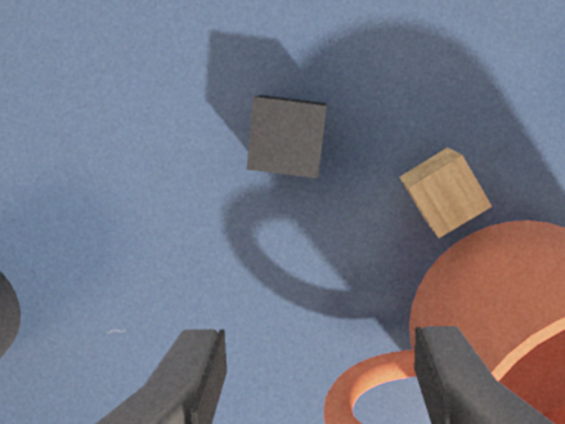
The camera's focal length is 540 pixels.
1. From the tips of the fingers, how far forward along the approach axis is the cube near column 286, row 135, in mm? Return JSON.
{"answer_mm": 82}
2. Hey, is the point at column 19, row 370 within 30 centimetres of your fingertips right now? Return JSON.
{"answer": true}
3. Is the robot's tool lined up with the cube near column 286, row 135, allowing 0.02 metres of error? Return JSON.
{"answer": false}
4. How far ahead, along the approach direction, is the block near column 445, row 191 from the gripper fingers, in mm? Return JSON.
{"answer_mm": 85}
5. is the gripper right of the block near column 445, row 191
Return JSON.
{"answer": false}
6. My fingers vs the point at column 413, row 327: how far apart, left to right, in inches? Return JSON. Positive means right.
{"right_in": 1.5}
